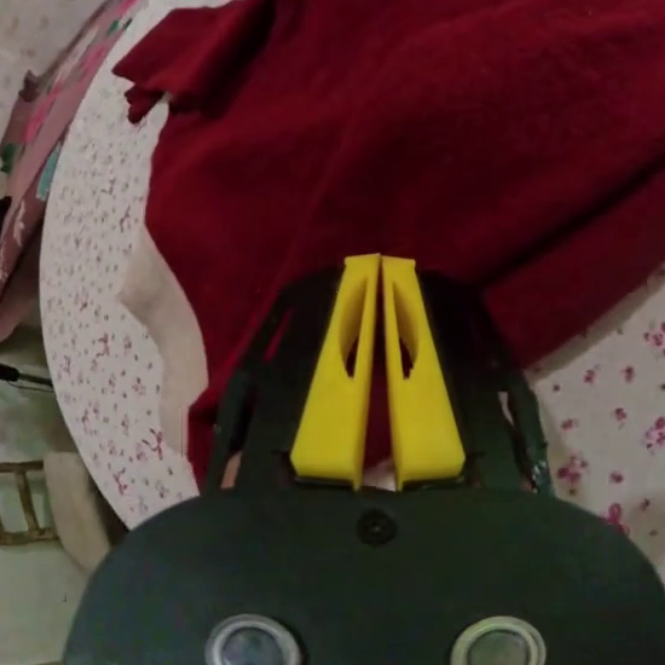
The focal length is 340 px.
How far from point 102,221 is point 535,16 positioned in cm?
50.4

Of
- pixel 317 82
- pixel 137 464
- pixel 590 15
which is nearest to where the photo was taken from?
pixel 590 15

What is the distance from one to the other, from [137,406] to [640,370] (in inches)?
15.44

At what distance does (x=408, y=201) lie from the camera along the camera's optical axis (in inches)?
6.43

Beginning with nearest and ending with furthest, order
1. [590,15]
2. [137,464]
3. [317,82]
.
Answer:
[590,15] → [317,82] → [137,464]

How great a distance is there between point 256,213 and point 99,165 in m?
0.396

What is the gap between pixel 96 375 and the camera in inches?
13.84

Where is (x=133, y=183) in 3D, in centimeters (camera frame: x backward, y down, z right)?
(-35.3, -16.7, -24.9)

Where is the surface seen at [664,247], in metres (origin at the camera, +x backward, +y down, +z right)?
(-0.116, -0.035, 0.169)

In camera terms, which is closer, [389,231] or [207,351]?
[389,231]

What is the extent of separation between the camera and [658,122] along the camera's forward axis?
0.099 metres

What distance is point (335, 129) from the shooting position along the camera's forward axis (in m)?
0.204

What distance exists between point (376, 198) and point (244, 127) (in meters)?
0.157

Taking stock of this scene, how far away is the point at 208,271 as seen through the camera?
247mm

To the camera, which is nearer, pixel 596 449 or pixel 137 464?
pixel 596 449

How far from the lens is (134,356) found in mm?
312

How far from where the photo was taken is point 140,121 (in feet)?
1.230

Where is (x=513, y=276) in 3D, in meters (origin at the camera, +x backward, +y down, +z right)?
(-0.152, -0.026, 0.090)

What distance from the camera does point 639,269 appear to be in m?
0.124

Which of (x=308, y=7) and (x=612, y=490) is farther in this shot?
(x=308, y=7)

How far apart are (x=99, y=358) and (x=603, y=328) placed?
1.501ft

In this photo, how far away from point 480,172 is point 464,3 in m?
0.173

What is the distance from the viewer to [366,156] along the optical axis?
6.35 inches
